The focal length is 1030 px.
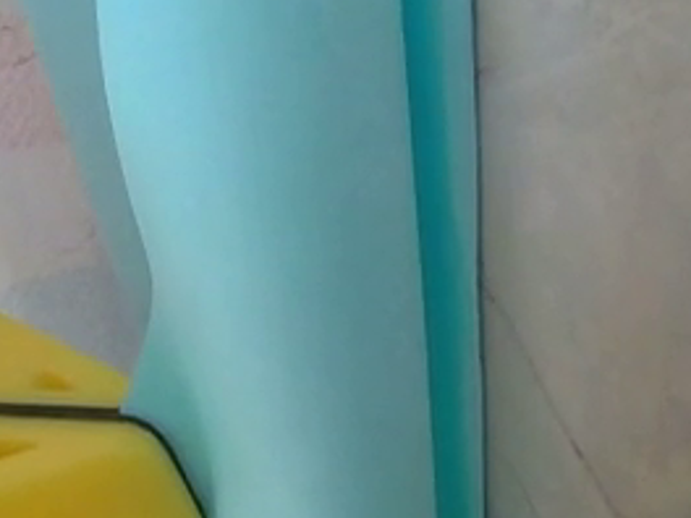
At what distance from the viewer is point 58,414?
0.098 m

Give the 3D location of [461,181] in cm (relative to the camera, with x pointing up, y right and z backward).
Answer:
(0.6, 0.9, -8.2)

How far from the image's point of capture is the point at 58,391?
10.3 cm

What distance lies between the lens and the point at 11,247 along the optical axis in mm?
175

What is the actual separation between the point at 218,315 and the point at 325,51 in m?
0.024

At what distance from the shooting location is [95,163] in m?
0.140

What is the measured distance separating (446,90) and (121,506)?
4.6 cm

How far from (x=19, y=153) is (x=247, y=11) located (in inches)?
3.61

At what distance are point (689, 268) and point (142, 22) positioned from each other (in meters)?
0.046

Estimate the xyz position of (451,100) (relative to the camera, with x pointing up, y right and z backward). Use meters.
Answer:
(0.012, 0.008, -0.080)

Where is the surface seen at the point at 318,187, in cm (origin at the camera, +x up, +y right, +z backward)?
(0.5, -0.2, -8.2)

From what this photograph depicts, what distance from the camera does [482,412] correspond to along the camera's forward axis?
8.9cm

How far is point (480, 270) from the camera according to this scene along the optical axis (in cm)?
8.6

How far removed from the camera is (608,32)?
0.071 m

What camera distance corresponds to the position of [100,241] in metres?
0.146

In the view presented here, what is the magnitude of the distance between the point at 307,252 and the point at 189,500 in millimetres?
30

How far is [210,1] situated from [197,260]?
2.0 cm

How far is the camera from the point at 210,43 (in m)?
0.082
